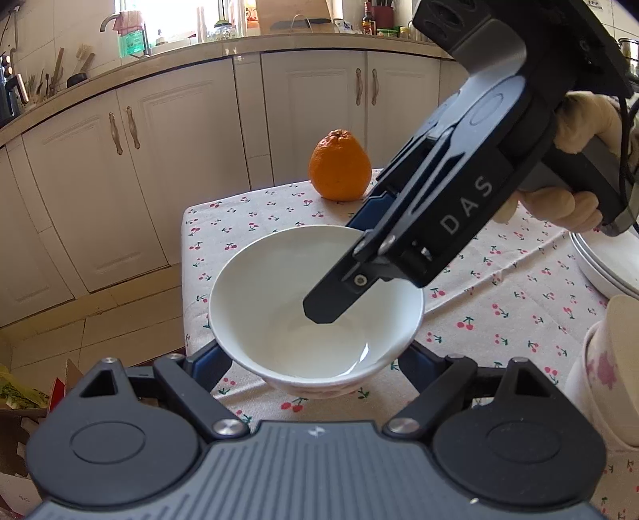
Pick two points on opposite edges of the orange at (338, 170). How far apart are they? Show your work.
Actual span ≈ 8.0 cm
Edges: (315, 190), (363, 149)
Apparent span = sqrt((363 - 315)^2 + (190 - 149)^2) = 63 px
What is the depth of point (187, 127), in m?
0.782
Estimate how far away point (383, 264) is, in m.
0.099
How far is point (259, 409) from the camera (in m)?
0.173
